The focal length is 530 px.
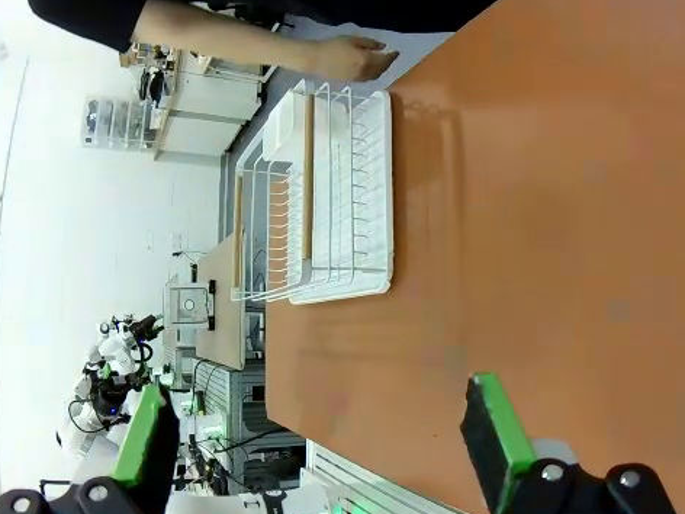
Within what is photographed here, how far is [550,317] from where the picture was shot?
48.7 centimetres

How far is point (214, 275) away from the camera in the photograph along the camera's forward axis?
265.5 centimetres

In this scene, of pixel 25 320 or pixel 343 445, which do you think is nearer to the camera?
pixel 343 445

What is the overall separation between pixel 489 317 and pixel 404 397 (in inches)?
8.25

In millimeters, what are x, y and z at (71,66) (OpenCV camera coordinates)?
(-3364, -2398, 5670)

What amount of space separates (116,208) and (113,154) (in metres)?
0.668

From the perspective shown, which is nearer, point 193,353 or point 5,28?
point 193,353

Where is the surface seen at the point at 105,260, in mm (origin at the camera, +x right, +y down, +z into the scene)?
(-2661, 37, 5500)

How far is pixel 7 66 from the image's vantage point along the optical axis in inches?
209.70

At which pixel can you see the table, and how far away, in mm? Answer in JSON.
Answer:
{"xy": [588, 195], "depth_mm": 449}

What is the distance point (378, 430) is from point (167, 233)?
549.8cm

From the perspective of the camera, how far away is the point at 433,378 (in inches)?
25.73

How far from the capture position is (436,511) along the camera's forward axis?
2.435ft

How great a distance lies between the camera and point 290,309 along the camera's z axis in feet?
3.708

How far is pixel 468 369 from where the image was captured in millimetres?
595

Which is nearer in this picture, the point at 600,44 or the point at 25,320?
the point at 600,44

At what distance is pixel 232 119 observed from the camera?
214.14 inches

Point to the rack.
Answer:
(321, 201)

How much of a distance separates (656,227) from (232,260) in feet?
6.701
